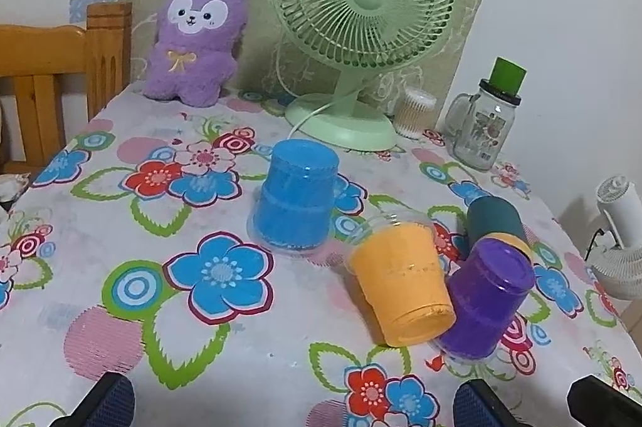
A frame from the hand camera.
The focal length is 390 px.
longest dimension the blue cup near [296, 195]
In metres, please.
0.09 metres
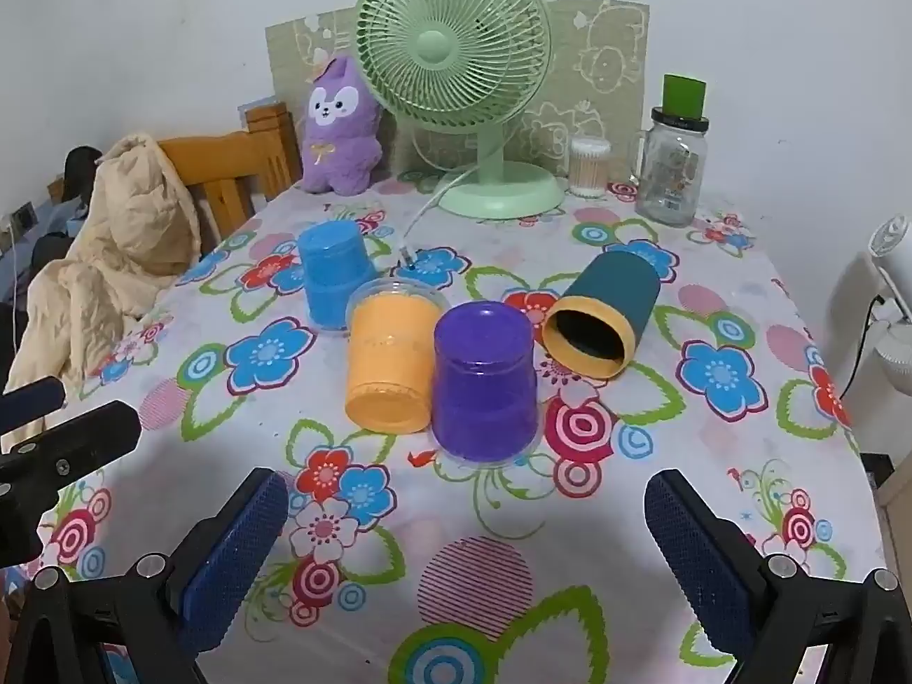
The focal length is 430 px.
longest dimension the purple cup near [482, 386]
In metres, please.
0.09 metres
